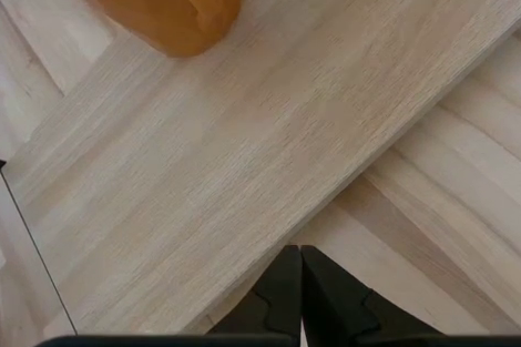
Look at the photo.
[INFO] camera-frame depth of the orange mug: 202 millimetres
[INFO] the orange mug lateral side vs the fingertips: left
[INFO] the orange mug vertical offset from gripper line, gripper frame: 78 millimetres up
